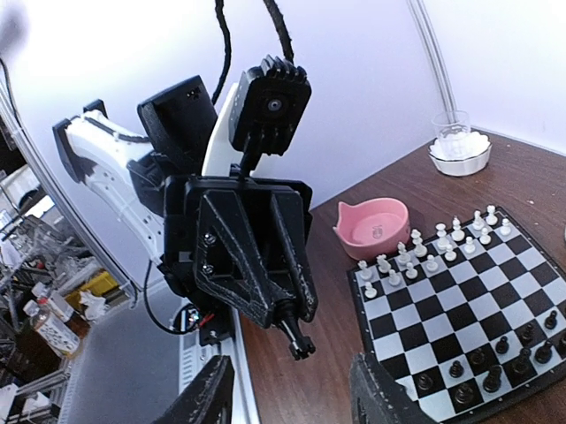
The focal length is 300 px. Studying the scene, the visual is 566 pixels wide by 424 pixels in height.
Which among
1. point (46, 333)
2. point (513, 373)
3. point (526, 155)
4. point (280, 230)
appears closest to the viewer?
point (280, 230)

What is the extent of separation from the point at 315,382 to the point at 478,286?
0.789 feet

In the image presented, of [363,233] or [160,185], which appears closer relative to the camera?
[160,185]

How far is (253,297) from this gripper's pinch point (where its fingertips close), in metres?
0.05

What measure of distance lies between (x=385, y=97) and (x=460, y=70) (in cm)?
22.7

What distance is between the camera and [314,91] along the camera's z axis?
65.3 centimetres

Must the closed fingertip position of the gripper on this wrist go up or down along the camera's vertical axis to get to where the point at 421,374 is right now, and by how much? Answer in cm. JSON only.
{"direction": "down", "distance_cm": 12.3}

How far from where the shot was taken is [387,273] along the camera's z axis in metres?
0.42

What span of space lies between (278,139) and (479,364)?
0.979 feet

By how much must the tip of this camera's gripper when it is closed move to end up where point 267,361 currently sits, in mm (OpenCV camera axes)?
(-30, 165, 303)

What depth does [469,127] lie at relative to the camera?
53.3cm

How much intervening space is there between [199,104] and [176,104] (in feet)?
0.06

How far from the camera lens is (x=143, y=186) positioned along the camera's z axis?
0.29m

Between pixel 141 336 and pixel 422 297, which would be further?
pixel 141 336

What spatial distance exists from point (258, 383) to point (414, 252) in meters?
0.29

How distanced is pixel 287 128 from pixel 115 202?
386mm

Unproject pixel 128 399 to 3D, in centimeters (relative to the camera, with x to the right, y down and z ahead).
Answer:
(-28.5, 34.2, 41.2)

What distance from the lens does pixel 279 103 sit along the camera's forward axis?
0.483 feet

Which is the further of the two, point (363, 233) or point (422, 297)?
point (363, 233)

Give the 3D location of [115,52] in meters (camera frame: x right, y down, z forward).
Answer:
(-0.362, -0.331, 0.500)

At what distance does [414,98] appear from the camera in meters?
0.73

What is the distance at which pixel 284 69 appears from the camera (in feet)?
0.45

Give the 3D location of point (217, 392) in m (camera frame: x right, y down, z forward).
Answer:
(-0.021, 0.055, 0.077)

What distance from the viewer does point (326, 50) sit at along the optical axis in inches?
24.57

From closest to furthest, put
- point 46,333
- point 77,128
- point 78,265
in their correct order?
point 77,128, point 46,333, point 78,265

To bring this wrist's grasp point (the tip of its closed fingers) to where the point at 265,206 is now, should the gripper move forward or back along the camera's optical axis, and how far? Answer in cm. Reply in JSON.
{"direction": "forward", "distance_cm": 9.5}

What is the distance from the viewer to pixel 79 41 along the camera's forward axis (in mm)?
465
